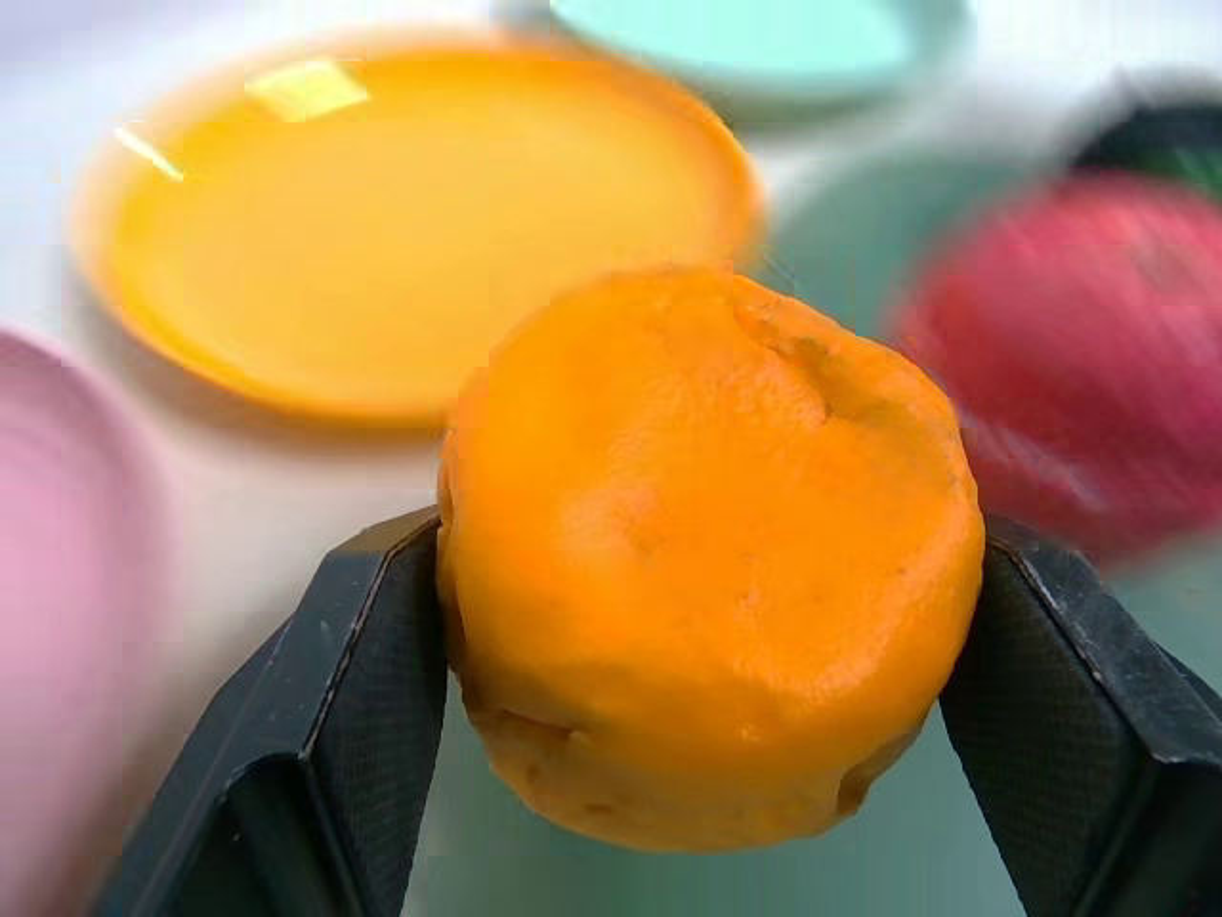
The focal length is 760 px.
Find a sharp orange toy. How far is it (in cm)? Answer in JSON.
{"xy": [707, 554], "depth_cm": 7.3}
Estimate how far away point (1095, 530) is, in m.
0.133
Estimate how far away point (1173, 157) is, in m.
0.191
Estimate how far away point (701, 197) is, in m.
0.252
